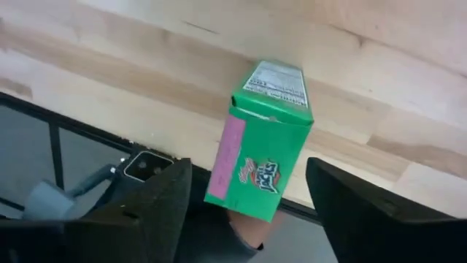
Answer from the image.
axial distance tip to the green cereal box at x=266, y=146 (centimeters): 2.0
